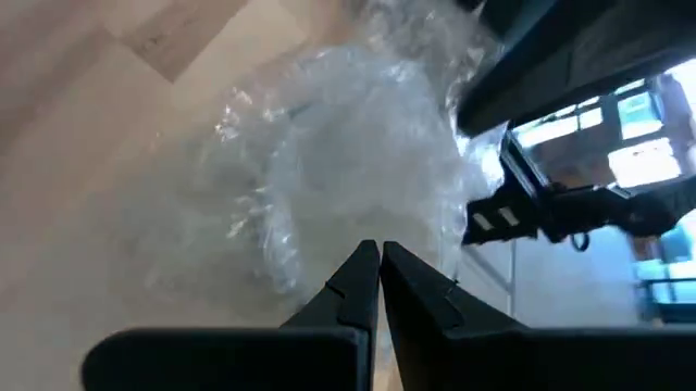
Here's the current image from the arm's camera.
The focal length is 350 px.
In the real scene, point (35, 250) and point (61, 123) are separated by 0.055 m, point to point.
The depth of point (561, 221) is 0.541 m.
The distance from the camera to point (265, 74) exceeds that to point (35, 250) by 0.101 m.
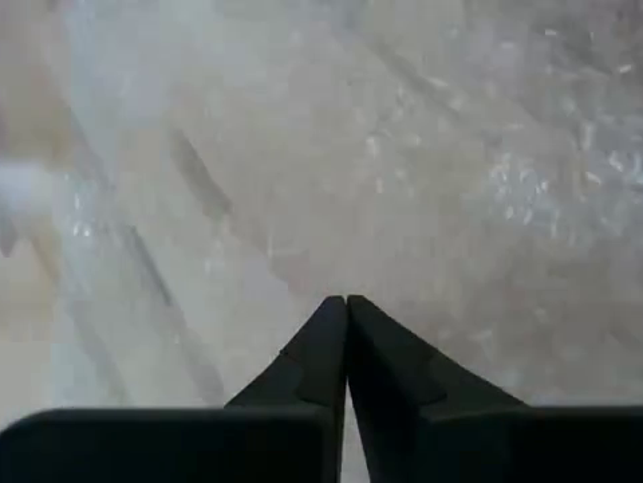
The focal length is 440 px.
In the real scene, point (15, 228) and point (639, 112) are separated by 0.275 m, point to point.
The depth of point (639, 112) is 0.111 m.
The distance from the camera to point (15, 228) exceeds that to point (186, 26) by 0.041 m.
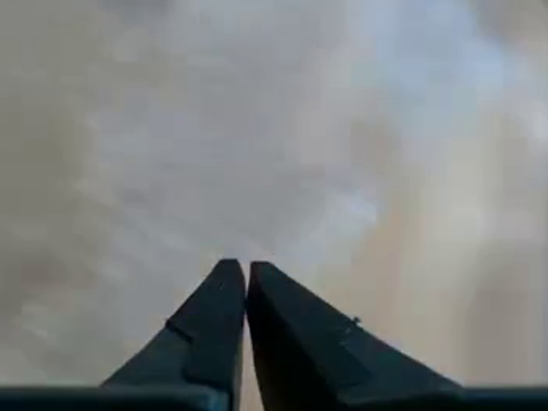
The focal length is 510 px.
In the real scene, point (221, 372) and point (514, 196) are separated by 0.227 m, point to point.
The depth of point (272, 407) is 0.087 m.
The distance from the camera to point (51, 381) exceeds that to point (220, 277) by 0.023 m.
